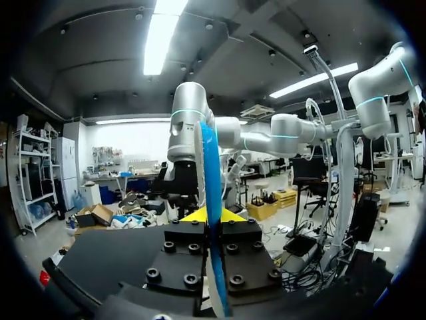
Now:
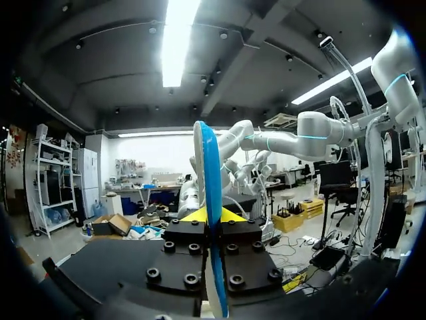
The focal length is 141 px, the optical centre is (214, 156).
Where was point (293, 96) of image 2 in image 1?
[272, 89]
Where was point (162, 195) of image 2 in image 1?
[139, 182]
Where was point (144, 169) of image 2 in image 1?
[121, 156]
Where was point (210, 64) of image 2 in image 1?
[192, 52]
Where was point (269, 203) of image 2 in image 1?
[243, 191]
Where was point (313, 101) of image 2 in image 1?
[291, 96]
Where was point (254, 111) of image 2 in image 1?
[232, 100]
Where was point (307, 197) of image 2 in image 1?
[281, 187]
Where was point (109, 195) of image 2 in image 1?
[88, 184]
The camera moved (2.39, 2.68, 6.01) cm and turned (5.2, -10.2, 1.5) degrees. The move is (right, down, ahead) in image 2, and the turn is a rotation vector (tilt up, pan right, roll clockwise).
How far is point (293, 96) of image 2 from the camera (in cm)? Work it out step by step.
In image 1: (272, 89)
Lens distortion: too large to triangulate
Depth ≈ 404.1 cm
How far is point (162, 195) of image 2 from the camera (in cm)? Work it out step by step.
In image 1: (139, 182)
Lens distortion: too large to triangulate
Depth ≈ 399.4 cm
